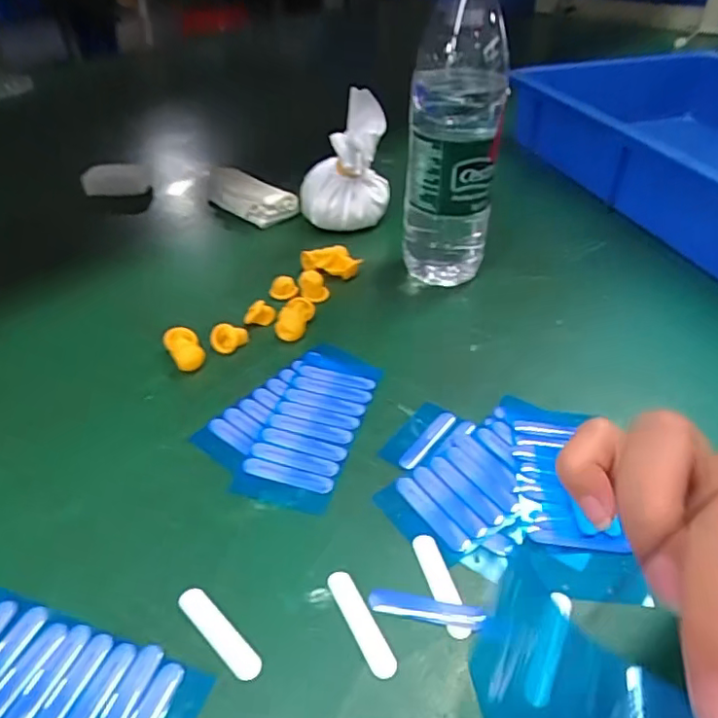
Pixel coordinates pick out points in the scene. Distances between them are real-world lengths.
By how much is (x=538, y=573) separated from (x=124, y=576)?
196 mm

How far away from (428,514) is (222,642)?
0.115 meters

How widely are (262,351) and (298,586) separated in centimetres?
18.2

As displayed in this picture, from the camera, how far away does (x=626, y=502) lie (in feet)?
0.480

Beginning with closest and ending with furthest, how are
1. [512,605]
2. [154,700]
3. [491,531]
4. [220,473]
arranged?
1. [154,700]
2. [512,605]
3. [491,531]
4. [220,473]

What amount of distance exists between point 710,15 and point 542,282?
0.988 metres

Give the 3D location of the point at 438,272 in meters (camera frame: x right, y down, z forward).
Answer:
(0.064, -0.070, 0.465)

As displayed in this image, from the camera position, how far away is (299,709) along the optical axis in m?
0.230

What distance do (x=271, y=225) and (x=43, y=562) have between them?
34.5 cm

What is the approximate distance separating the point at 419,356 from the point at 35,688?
0.887 feet

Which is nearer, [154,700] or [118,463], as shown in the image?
[154,700]

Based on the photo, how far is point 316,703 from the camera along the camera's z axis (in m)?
0.232

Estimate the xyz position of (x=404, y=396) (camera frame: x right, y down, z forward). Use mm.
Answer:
(29, 24, 362)

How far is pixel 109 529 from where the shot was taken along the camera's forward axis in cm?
29.1

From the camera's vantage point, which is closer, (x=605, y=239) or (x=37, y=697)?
(x=37, y=697)

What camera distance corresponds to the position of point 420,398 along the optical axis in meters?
0.362

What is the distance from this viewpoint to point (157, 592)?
0.266 meters

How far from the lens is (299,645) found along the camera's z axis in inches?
9.80

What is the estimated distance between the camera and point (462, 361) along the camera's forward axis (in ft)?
1.284

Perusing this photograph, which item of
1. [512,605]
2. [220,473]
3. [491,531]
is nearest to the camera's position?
[512,605]

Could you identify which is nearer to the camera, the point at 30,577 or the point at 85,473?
the point at 30,577

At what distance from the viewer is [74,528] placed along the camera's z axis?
0.958 ft

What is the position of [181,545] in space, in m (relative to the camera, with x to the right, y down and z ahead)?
(-0.088, 0.092, 0.285)
